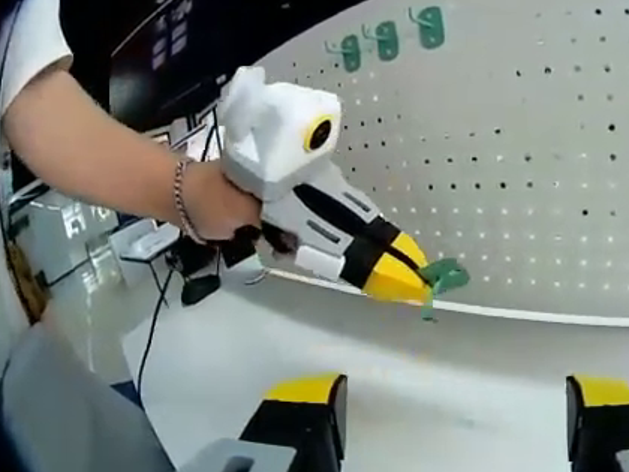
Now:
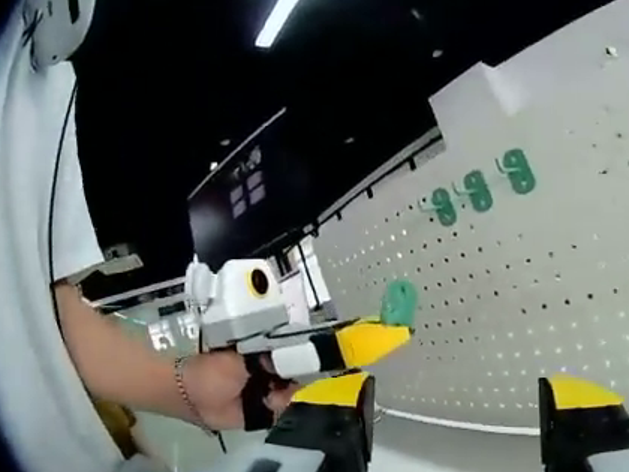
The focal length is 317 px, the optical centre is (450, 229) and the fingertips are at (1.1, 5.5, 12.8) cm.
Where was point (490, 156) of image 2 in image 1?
[405, 6]
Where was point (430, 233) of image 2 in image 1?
[332, 77]
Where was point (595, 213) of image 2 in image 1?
[499, 82]
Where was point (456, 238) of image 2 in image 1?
[355, 84]
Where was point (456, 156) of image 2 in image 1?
[374, 6]
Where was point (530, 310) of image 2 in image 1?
[415, 165]
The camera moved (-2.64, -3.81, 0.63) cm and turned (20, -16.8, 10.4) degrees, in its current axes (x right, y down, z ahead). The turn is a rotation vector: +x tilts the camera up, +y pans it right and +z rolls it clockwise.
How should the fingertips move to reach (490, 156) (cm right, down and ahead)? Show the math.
Match in image 1: (405, 6)
Lens distortion: too large to triangulate
Estimated depth: about 31.9 cm
Right of the camera: about 4.1 cm
Down from the camera: about -7.5 cm
Offset = (right, down, depth) - fingertips = (4.1, -7.5, 31.9) - (1.1, 5.5, 12.8) = (3.0, -13.0, 19.1) cm
Between the fingers? no
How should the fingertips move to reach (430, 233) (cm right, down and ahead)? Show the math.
Match in image 1: (332, 77)
Lens distortion: too large to triangulate
Estimated depth: about 38.6 cm
Right of the camera = (x - centre x) * depth / focal length = (430 - 450) * 38.6 / 317 = -2.4 cm
Down from the camera = (y - centre y) * depth / focal length = (233 - 229) * 38.6 / 317 = 0.5 cm
Offset = (right, down, depth) - fingertips = (-2.4, 0.5, 38.6) - (1.1, 5.5, 12.8) = (-3.5, -5.0, 25.8) cm
Between the fingers? no
